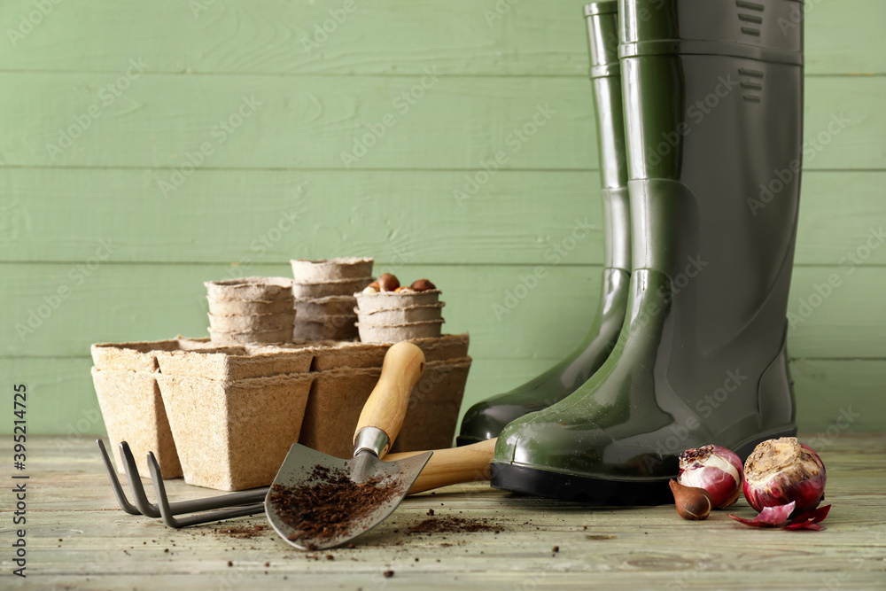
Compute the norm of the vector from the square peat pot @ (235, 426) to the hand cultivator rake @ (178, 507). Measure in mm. 75
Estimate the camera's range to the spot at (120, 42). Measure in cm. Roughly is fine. 95
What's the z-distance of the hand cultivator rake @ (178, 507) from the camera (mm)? 640
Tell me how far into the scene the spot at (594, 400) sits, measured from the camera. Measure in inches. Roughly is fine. 27
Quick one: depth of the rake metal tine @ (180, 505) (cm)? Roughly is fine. 64
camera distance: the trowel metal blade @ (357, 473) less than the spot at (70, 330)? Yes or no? Yes
